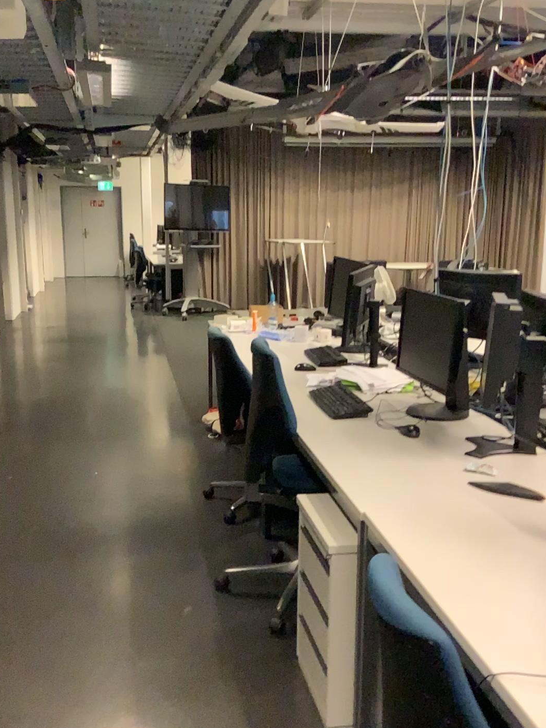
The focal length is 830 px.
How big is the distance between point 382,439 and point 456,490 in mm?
551

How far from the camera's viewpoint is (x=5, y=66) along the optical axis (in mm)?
3342

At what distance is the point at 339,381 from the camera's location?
3.94 metres

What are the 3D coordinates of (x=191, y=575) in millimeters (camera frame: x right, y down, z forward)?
(-348, 908, 3492)

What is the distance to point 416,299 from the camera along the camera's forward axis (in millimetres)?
3315

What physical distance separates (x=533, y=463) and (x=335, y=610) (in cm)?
82

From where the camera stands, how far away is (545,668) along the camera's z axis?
1.49 m

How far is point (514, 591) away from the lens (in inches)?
70.8

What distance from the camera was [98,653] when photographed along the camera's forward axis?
2840 millimetres

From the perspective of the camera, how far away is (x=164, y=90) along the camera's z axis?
392 centimetres

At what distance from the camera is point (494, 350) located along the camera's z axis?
296 centimetres

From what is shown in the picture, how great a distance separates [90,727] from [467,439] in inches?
62.3

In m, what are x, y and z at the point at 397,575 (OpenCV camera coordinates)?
(0.25, 0.43, 1.68)

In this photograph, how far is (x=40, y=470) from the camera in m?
4.85

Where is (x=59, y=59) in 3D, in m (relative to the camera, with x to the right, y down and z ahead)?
(-0.90, -1.28, 3.48)
